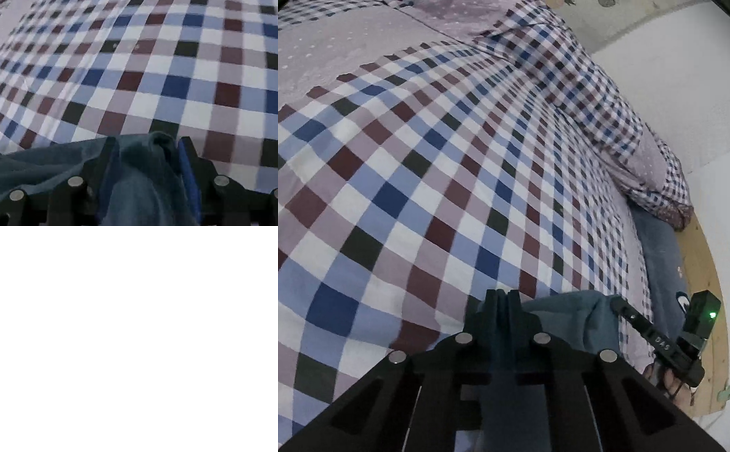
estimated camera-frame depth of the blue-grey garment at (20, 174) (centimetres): 17.0
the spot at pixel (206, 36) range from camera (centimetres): 21.3
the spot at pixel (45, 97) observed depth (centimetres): 24.6
